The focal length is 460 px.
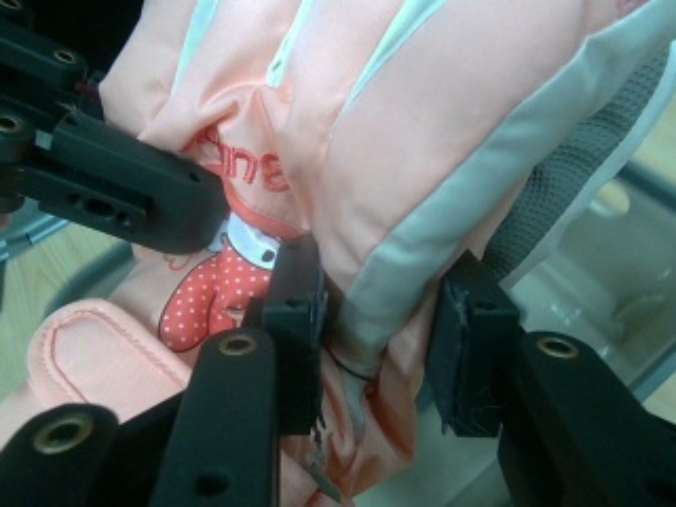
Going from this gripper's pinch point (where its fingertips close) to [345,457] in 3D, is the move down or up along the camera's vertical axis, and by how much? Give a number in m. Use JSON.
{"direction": "down", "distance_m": 0.036}

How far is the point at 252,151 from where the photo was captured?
0.09m

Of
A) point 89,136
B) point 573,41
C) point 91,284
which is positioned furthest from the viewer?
point 91,284

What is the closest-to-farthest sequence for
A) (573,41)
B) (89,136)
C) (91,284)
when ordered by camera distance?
(573,41) < (89,136) < (91,284)

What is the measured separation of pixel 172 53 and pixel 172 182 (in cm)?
3.3

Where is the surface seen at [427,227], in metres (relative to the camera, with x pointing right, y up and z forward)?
(0.014, 0.004, 0.071)

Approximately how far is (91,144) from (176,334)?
4.2 cm

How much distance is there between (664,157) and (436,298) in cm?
30.5

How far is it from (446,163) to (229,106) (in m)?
0.04

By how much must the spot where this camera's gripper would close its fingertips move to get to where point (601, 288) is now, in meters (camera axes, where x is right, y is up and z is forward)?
(0.144, -0.013, 0.152)

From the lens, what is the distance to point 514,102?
6.2 cm

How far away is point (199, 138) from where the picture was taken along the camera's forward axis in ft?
0.30

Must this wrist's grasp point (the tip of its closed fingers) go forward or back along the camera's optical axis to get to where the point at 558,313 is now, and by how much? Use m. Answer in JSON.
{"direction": "forward", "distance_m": 0.152}

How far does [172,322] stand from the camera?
87 mm

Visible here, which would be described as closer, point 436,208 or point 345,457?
point 436,208

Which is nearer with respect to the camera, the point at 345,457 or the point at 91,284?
the point at 345,457

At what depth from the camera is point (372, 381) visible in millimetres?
95

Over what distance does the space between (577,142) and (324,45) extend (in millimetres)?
65

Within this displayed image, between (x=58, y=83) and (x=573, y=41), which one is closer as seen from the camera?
(x=573, y=41)

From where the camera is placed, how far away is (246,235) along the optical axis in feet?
0.30

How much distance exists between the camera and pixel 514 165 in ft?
0.22

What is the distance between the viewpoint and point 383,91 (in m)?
0.07

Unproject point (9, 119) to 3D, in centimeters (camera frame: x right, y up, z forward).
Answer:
(-6.2, 2.5, 8.4)

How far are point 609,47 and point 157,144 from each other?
7.9 centimetres

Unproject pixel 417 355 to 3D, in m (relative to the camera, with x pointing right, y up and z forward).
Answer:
(0.016, -0.020, 0.091)

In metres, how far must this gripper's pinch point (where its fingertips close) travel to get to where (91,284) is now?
0.17

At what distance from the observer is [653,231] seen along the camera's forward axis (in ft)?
0.71
